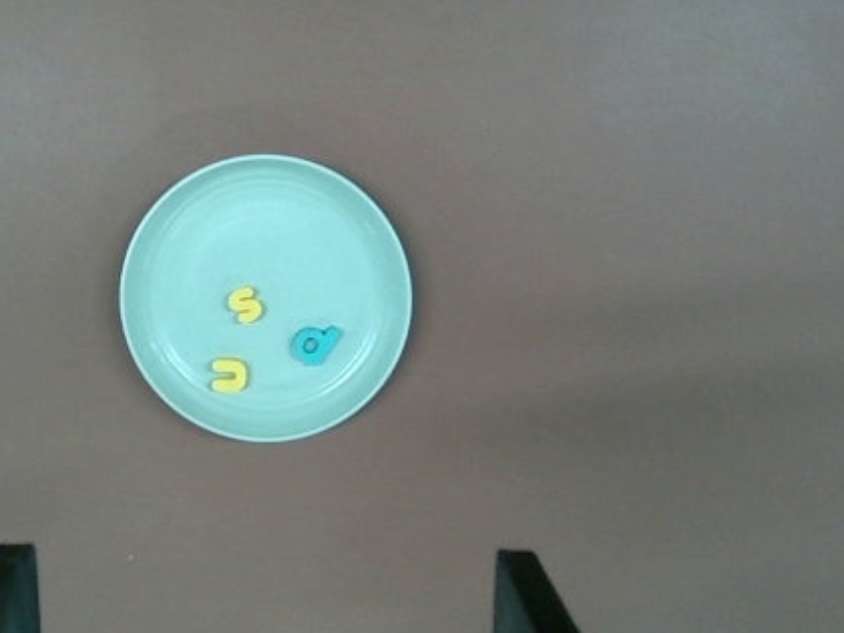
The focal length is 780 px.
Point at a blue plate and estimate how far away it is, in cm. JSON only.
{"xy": [264, 292], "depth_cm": 55.0}
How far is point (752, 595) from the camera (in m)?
0.596
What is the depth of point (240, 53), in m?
0.530
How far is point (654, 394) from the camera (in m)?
0.572
